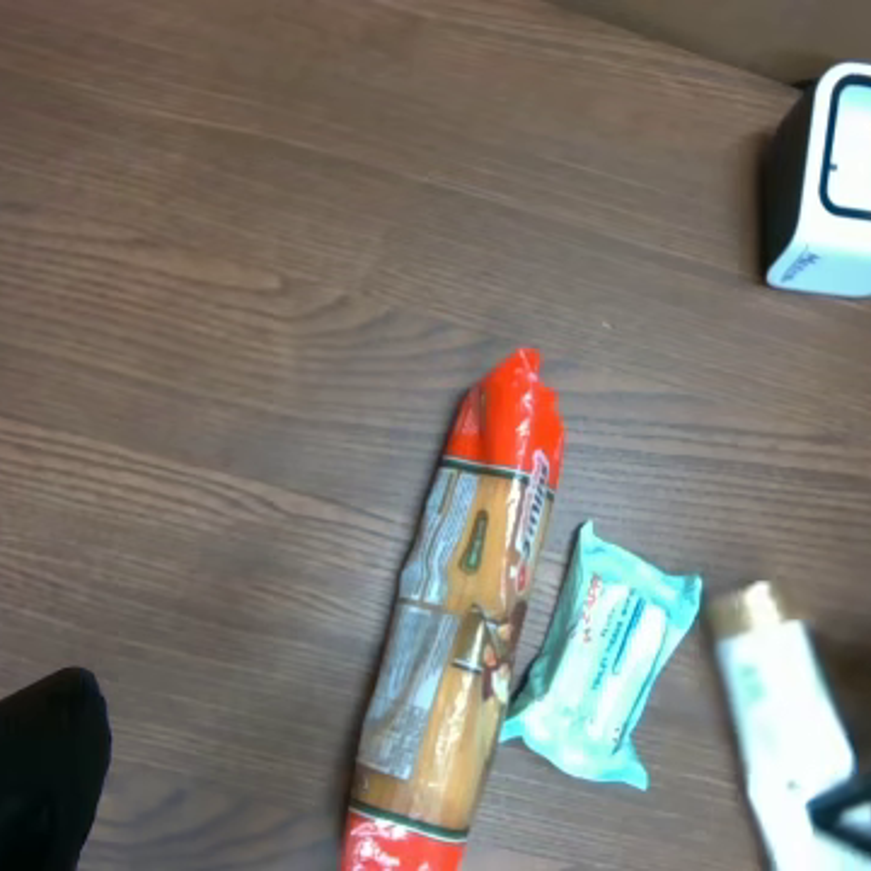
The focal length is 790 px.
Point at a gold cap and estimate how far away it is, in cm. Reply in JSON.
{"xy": [743, 608], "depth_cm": 44.1}
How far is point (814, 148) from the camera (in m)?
0.47
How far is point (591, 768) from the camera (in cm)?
41.5
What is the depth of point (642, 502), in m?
0.48
